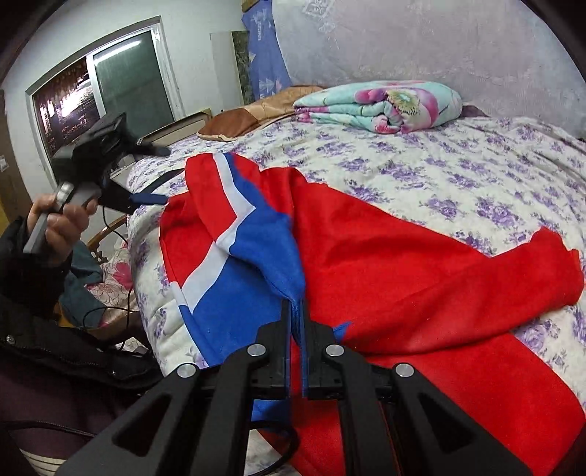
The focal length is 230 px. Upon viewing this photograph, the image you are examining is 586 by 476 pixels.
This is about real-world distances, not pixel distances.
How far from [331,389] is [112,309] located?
0.69 m

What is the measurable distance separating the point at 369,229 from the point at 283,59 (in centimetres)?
128.3

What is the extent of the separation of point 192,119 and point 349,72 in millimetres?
1187

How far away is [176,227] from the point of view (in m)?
0.26

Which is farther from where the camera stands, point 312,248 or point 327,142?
point 327,142

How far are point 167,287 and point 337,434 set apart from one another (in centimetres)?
19.5

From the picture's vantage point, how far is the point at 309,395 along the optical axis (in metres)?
0.07

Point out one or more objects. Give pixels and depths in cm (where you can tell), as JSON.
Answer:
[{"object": "brown pillow", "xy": [249, 117], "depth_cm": 67.0}, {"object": "purple-flowered sheet", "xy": [476, 175], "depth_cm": 27.6}, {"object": "lace-covered wall", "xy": [440, 48]}, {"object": "folded floral quilt", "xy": [380, 106], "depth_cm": 42.7}, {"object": "window", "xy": [103, 84]}]

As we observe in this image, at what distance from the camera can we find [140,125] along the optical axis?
1.21 m

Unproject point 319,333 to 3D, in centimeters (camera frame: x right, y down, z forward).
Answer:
(1.0, 3.5, 9.0)

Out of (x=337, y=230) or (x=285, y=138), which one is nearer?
(x=337, y=230)

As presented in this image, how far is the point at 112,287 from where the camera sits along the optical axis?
533 mm

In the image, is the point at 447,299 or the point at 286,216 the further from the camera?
the point at 286,216

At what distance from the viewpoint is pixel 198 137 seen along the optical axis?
2.765 feet

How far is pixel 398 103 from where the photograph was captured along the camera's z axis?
388mm

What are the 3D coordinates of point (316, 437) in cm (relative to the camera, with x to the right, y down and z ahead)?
(1.3, 10.5, 9.3)

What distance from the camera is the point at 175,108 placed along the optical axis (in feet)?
4.25

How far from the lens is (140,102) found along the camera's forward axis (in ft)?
3.66
